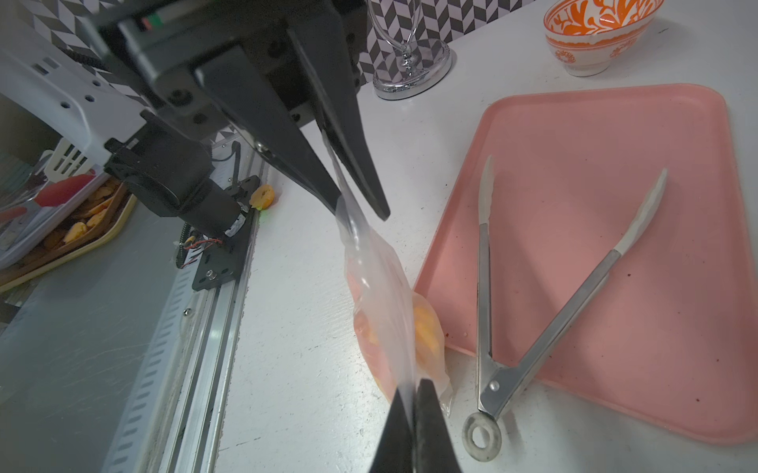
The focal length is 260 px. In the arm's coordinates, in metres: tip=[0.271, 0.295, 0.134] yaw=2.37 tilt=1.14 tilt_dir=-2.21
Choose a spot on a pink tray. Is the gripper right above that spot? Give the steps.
Pink tray: pixel (574, 142)
Going straight down, the gripper lands at: (443, 432)
Gap right in the picture ≈ 0.167 m
Gap up in the picture ≈ 0.246 m
Picture right, in the arm's axes = (cos(yaw), sin(yaw)) = (cos(2.37), sin(2.37)) = (-0.717, 0.697)
Picture up, in the arm's axes = (-sin(yaw), cos(yaw)) = (-0.697, -0.717)
Move = gap right · picture right + gap up · picture up = 0.167 · (-0.717, 0.697) + 0.246 · (-0.697, -0.717) = (-0.291, -0.060) m
New position = tip + move = (0.271, 0.295) + (-0.291, -0.060) = (-0.020, 0.235) m
Length of the move = √((-0.291)² + (-0.060)²) = 0.297 m
Lined up (within 0.02 m)? 0.297 ≥ 0.02, so no
